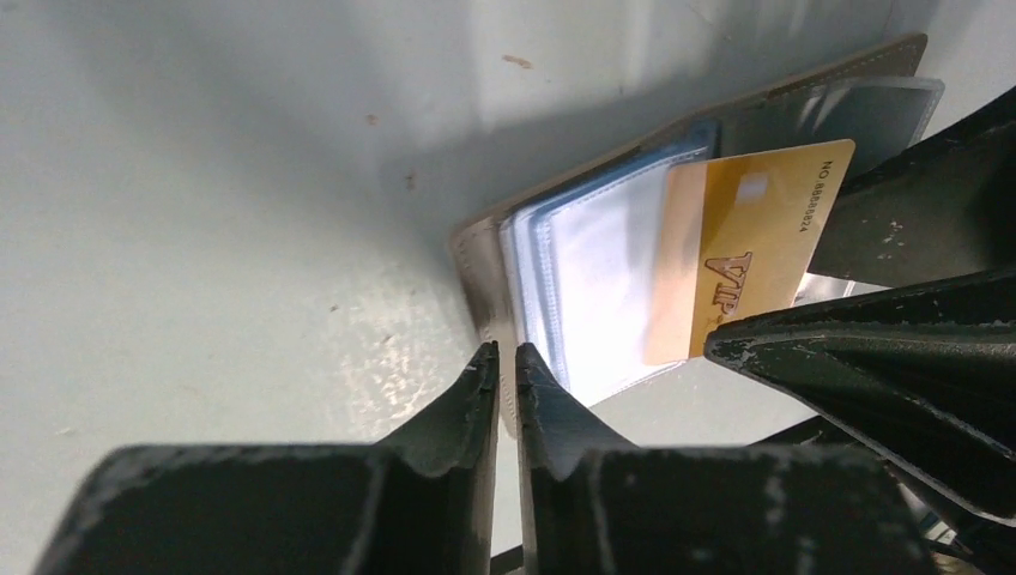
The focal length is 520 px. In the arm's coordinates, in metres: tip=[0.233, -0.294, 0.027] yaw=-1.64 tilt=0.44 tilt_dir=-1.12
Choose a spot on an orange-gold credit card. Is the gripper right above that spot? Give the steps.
Orange-gold credit card: pixel (749, 203)
Going straight down, the gripper lands at: (487, 321)
Error right in the picture ~ 0.076 m
Error up in the picture ~ 0.034 m
Picture right, in the arm's axes = (cos(yaw), sin(yaw)) = (cos(-1.64), sin(-1.64)) = (-0.069, -0.998)
Picture up, in the arm's axes = (-sin(yaw), cos(yaw)) = (0.998, -0.069)
Move = error right * picture right + error up * picture up = 0.076 * (-0.069, -0.998) + 0.034 * (0.998, -0.069) = (0.029, -0.078) m
Goal = tip + move = (0.233, -0.294) + (0.029, -0.078) = (0.262, -0.372) m
Distance to move = sqrt(0.029**2 + (-0.078)**2) = 0.083 m
Lined up (within 0.02 m)? 0.083 >= 0.02, so no
